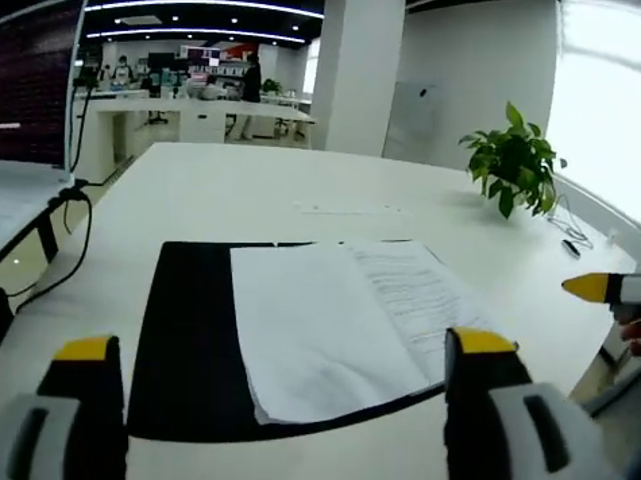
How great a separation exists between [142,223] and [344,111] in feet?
8.862

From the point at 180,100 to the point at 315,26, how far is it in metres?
4.487

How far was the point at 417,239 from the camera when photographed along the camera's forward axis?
0.592m

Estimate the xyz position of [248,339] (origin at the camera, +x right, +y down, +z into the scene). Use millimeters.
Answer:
(-75, 111, 293)

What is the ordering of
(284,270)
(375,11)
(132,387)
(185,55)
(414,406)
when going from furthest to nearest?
1. (185,55)
2. (375,11)
3. (284,270)
4. (414,406)
5. (132,387)

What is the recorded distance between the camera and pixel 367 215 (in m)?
0.657

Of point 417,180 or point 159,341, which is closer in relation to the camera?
point 159,341

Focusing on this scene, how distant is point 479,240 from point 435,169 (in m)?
0.796

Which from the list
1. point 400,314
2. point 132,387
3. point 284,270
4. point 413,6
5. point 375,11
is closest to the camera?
point 132,387

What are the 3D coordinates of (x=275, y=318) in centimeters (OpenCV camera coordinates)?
(-5.1, 9.5, 32.7)

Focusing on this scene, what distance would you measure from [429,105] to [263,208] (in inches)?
123.51

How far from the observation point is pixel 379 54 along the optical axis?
8.229ft

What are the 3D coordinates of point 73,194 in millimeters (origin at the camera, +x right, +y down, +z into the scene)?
(-285, -44, 235)

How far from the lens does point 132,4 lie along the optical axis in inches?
108.29

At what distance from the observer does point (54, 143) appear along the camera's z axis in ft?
0.689

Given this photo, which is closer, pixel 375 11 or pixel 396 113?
pixel 375 11

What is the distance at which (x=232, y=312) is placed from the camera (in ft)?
1.065

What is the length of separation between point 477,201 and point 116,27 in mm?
7231

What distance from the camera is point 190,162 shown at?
770mm

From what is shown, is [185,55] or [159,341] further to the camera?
[185,55]

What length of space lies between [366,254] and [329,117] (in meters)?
2.579

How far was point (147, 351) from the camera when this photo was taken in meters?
0.241

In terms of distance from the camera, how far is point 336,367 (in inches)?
10.99
